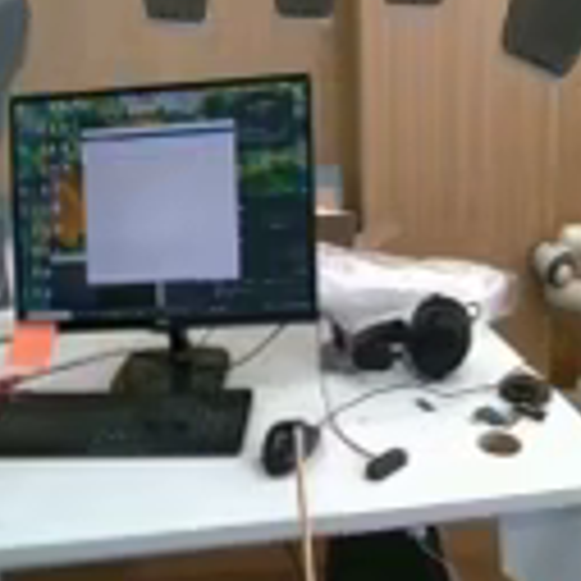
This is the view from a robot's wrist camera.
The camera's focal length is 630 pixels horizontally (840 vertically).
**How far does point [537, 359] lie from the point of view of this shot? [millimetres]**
~2907 mm.

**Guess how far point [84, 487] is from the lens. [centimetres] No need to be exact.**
~86 cm.

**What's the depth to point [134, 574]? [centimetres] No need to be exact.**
~200 cm.

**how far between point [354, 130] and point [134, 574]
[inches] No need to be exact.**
~65 in.

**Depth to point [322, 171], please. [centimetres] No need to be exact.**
~277 cm.

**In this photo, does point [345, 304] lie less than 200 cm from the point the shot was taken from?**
Yep.

